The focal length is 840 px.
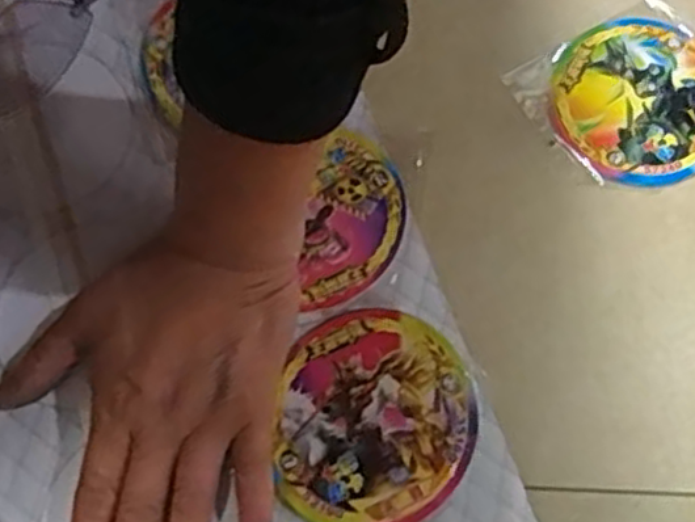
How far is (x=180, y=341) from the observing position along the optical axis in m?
0.38

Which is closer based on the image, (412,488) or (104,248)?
(412,488)

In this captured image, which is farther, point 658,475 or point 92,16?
point 92,16

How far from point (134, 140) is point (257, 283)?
116mm

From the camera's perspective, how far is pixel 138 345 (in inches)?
15.16

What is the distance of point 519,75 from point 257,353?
20.3 cm

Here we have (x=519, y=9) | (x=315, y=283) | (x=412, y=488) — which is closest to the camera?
(x=412, y=488)

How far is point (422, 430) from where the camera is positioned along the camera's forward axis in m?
0.39

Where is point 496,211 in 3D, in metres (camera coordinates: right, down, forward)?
(0.076, -0.025, 0.424)

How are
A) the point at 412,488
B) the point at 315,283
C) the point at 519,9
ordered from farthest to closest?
the point at 519,9
the point at 315,283
the point at 412,488

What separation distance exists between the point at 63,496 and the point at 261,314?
0.12m

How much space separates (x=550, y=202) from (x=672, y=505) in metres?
0.15

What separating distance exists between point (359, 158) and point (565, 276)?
12.1 centimetres

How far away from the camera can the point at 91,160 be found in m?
0.45

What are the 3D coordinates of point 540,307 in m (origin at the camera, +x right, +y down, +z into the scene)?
(0.094, 0.022, 0.405)

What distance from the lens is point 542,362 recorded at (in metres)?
0.40

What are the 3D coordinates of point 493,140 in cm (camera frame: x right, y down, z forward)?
(7.7, -6.3, 43.6)

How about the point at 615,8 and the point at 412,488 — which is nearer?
the point at 412,488

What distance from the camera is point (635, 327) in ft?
1.31

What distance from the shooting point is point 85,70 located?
456 mm

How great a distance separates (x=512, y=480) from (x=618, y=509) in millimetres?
49

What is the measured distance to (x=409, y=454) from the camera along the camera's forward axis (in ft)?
1.26

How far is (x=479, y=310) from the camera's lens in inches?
16.06
